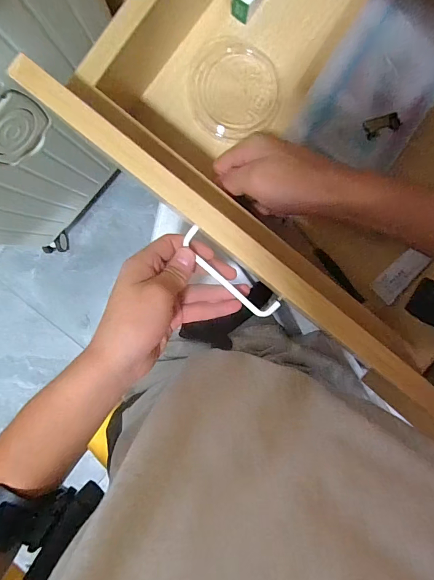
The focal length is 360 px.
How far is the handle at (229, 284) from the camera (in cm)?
31.3
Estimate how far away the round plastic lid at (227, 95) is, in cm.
34.5
